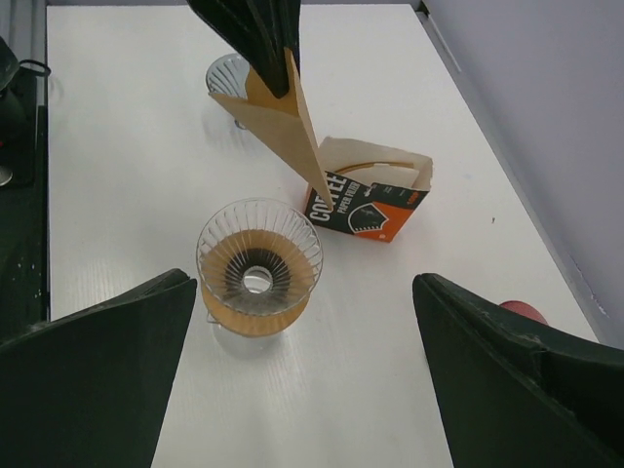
Does pixel [175, 202] appear closer to the camera than pixel [423, 27] in this picture? Return a boolean.
=> true
Does pixel [440, 302] appear closer to the camera than pixel [439, 100] in this picture? Return a boolean.
=> true
Does pixel [233, 275] appear closer to the camera than pixel [240, 139] in this picture? Return a boolean.
=> true
Give the depth of pixel [81, 356] relative to the camera. Use cm. Roughly is fine.
=> 8 centimeters
